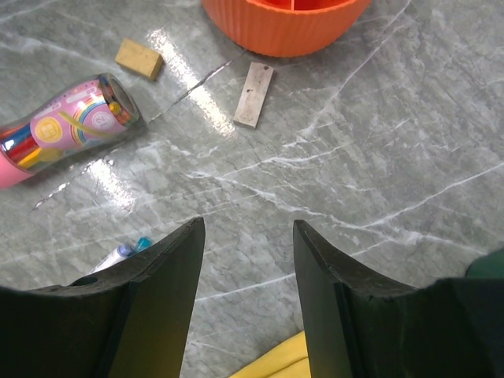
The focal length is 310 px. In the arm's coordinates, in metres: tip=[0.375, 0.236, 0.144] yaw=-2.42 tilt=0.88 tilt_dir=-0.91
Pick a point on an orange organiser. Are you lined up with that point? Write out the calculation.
Orange organiser: pixel (273, 27)
Where the gripper would land if lowered straight down: (244, 208)
Offset right in the image ~ 0.018 m
Offset up in the image ~ 0.124 m
Image right, in the arm's axes = (cos(yaw), sin(yaw)) = (cos(-2.42), sin(-2.42)) = (-0.751, -0.661)
Image up, in the arm's axes = (-sin(yaw), cos(yaw)) = (0.661, -0.751)
Move = offset right * image right + offset up * image up = 0.018 * (-0.751, -0.661) + 0.124 * (0.661, -0.751) = (0.068, -0.105) m
Goal = tip + move = (0.375, 0.236) + (0.068, -0.105) = (0.443, 0.131) m
Length of the move = sqrt(0.068**2 + (-0.105)**2) = 0.125 m
Lined up (within 0.02 m)? 0.125 >= 0.02, so no
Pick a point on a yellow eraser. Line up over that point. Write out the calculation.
Yellow eraser: pixel (137, 58)
Where the gripper would land if lowered straight down: (244, 208)
Offset right in the image ~ -0.089 m
Offset up in the image ~ 0.128 m
Image right, in the arm's axes = (cos(yaw), sin(yaw)) = (cos(-2.42), sin(-2.42)) = (-0.751, -0.661)
Image up, in the arm's axes = (-sin(yaw), cos(yaw)) = (0.661, -0.751)
Move = offset right * image right + offset up * image up = -0.089 * (-0.751, -0.661) + 0.128 * (0.661, -0.751) = (0.151, -0.037) m
Goal = tip + move = (0.375, 0.236) + (0.151, -0.037) = (0.526, 0.199) m
Length of the move = sqrt(0.151**2 + (-0.037)**2) = 0.155 m
Already lined up (within 0.02 m)? 0.155 >= 0.02, so no
